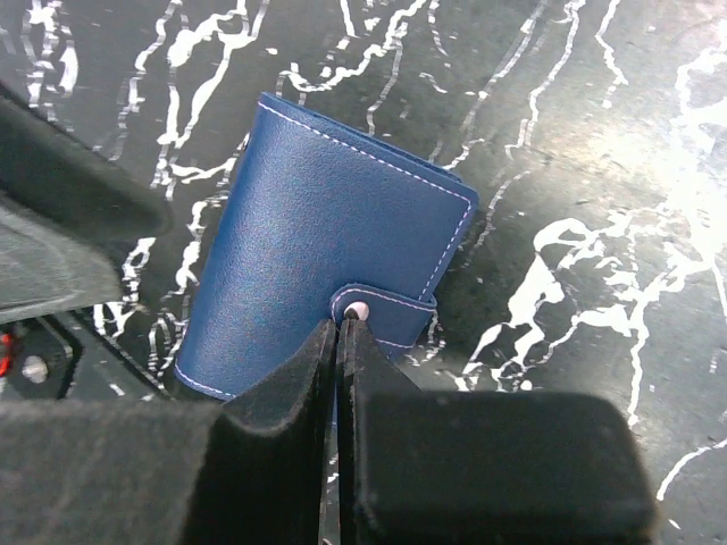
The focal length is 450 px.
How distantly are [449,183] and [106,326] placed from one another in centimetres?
25.5

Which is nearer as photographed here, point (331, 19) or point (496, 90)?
point (496, 90)

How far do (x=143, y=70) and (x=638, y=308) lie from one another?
0.908 ft

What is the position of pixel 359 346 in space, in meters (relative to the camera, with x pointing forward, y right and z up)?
(0.111, -0.001, -0.017)

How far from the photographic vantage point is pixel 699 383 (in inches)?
6.79

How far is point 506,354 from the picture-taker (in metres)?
0.198

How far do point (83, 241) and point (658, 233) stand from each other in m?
0.195

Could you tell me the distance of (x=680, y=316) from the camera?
6.75 inches

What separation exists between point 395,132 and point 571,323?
0.113 metres

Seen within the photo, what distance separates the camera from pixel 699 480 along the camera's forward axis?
0.582 feet

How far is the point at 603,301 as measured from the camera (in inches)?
7.12

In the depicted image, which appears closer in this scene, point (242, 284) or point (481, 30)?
point (242, 284)

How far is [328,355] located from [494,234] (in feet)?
0.356

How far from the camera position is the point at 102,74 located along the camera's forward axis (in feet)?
0.856

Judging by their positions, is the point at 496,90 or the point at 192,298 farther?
the point at 192,298

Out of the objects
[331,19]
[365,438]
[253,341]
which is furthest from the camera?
[331,19]

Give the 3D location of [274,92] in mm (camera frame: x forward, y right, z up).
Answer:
(222, -45, 92)

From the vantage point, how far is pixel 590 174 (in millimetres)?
176

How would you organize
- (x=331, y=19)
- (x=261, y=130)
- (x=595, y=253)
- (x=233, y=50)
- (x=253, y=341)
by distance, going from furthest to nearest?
1. (x=233, y=50)
2. (x=331, y=19)
3. (x=595, y=253)
4. (x=253, y=341)
5. (x=261, y=130)

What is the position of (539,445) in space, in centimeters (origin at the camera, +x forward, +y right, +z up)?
(3.2, 1.3, -1.2)

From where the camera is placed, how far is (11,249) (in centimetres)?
11.1

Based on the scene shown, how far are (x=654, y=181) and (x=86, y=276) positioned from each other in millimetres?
195

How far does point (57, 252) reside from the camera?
11.4 cm
